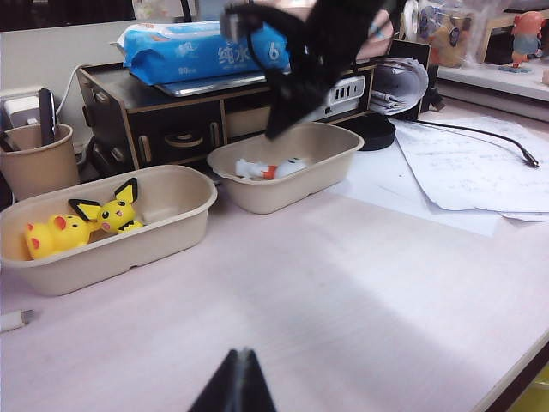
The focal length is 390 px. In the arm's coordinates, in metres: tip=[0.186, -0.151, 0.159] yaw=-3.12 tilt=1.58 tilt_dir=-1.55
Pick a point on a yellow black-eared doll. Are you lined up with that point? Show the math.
Yellow black-eared doll: at (116, 214)
Going straight down, the gripper lands: below the picture
Gap right in the picture ≈ -0.146 m
Gap up in the picture ≈ 0.244 m
Picture right, in the arm's axes = (cos(yaw), sin(yaw)) = (cos(-3.12), sin(-3.12)) = (-1.000, -0.022)
Picture up, in the arm's axes = (-sin(yaw), cos(yaw)) = (0.022, -1.000)
Move = gap right × picture right + gap up × picture up = -0.146 × (-1.000, -0.022) + 0.244 × (0.022, -1.000) = (0.151, -0.241) m
Goal = tip + move = (0.186, -0.151) + (0.151, -0.241) = (0.337, -0.392) m
Distance to move = √(0.151² + (-0.241)²) = 0.284 m
Lined up (within 0.02 m)? 0.284 ≥ 0.02, so no
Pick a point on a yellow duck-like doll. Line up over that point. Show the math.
Yellow duck-like doll: at (49, 236)
Going straight down, the gripper lands: below the picture
Gap right in the picture ≈ -0.193 m
Gap up in the picture ≈ 0.216 m
Picture right, in the arm's axes = (cos(yaw), sin(yaw)) = (cos(-3.12), sin(-3.12)) = (-1.000, -0.022)
Picture up, in the arm's axes = (-sin(yaw), cos(yaw)) = (0.022, -1.000)
Move = gap right × picture right + gap up × picture up = -0.193 × (-1.000, -0.022) + 0.216 × (0.022, -1.000) = (0.198, -0.212) m
Goal = tip + move = (0.186, -0.151) + (0.198, -0.212) = (0.384, -0.363) m
Distance to move = √(0.198² + (-0.212)²) = 0.290 m
Lined up before moving (within 0.02 m)? 0.290 ≥ 0.02, so no
